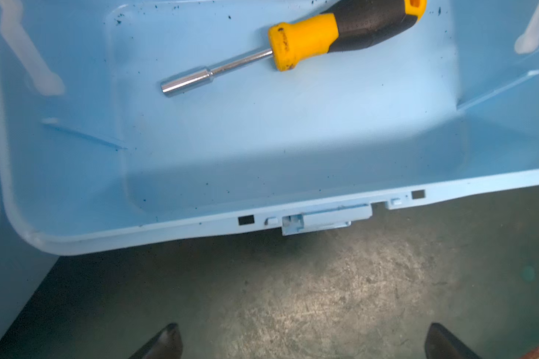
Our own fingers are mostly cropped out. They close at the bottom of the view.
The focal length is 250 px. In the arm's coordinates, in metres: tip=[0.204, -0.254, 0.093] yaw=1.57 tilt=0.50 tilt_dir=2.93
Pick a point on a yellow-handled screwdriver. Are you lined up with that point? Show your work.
Yellow-handled screwdriver: at (376, 11)
Spot straight below the gripper: (290, 280)
Gap right in the picture: about 0.058 m
Gap up in the picture: about 0.172 m
Picture right, in the arm's axes = (cos(yaw), sin(yaw)) = (cos(1.57), sin(1.57)) = (0.001, 1.000)
Picture up, in the arm's axes = (-sin(yaw), cos(yaw)) = (-1.000, 0.001)
Move = gap right * picture right + gap up * picture up = 0.058 * (0.001, 1.000) + 0.172 * (-1.000, 0.001) = (-0.172, 0.058) m
Target = tip + move = (0.204, -0.254) + (-0.172, 0.058) = (0.032, -0.196) m
Distance to move = sqrt((-0.172)^2 + 0.058^2) = 0.182 m
Lined up (within 0.02 m)? 0.182 >= 0.02, so no
